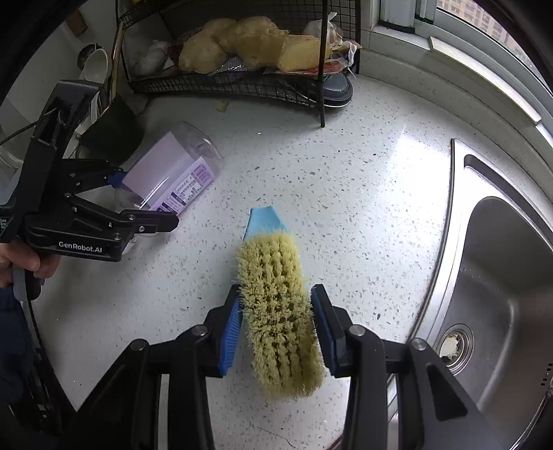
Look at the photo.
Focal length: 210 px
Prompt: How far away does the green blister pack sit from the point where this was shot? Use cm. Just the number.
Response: not in the image

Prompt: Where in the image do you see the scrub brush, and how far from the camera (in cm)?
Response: (280, 312), 9.8 centimetres

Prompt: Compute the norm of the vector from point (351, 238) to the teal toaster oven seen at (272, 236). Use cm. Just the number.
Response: not in this picture

